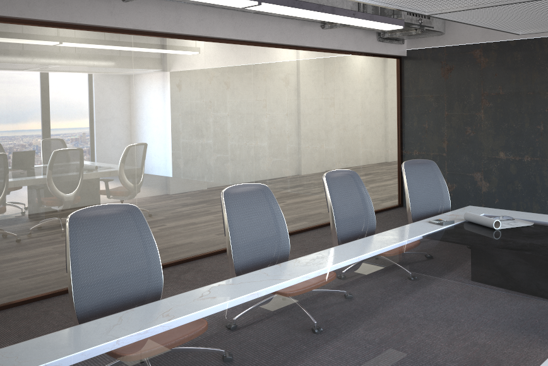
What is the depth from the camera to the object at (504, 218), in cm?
436.0
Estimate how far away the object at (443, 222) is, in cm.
430.0
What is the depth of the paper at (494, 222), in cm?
428.5
